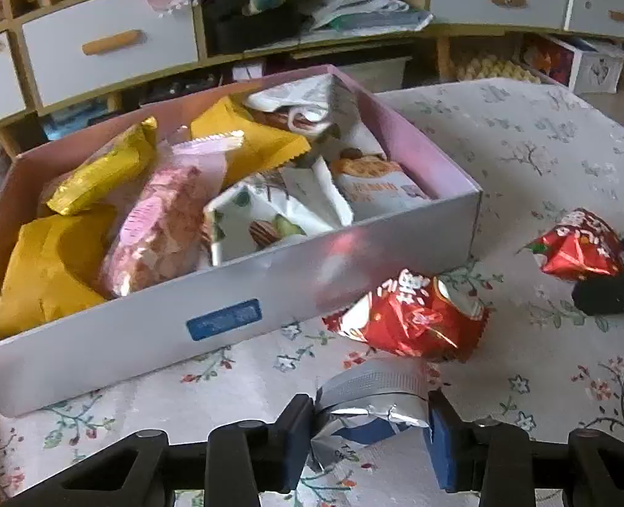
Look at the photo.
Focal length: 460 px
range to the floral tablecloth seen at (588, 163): 31.1 cm
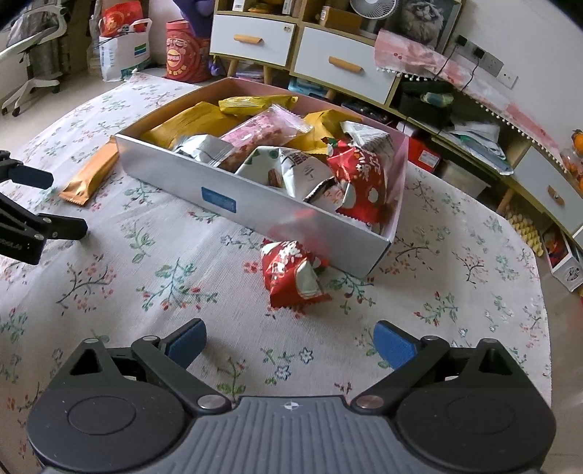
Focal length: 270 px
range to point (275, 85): 97.7 cm
